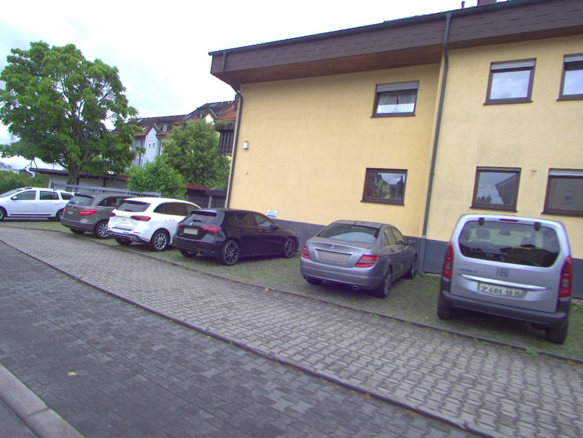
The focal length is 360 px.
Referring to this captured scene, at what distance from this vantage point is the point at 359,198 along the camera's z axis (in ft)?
41.1

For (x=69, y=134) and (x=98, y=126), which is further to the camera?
(x=98, y=126)

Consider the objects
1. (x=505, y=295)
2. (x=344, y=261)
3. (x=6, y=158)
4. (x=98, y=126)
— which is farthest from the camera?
(x=98, y=126)

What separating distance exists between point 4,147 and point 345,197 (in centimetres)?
1888

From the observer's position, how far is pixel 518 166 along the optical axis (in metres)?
9.63

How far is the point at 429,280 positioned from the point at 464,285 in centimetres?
427

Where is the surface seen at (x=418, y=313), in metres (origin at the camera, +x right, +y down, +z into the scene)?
(2.31, 1.65, 6.56)

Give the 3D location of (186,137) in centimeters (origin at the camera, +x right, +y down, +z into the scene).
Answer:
(-1117, -835, 3823)

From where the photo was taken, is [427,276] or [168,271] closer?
[168,271]

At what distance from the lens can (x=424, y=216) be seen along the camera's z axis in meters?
10.7

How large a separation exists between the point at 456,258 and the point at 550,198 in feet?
17.7

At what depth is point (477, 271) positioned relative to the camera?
222 inches

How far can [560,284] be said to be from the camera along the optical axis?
5145 millimetres

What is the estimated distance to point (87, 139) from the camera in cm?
2374

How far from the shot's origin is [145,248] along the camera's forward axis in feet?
37.2

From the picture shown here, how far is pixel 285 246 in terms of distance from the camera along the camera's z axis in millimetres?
11362

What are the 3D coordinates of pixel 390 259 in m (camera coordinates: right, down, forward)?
(1.98, 0.78, 7.24)

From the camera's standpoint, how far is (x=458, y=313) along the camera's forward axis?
5.96 meters

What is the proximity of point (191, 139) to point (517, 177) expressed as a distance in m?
33.2

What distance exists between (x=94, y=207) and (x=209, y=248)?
225 inches

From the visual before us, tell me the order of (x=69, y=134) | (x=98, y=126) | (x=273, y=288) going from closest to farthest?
(x=273, y=288)
(x=69, y=134)
(x=98, y=126)

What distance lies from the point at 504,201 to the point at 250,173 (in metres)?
9.16

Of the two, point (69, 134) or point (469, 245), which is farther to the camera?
point (69, 134)
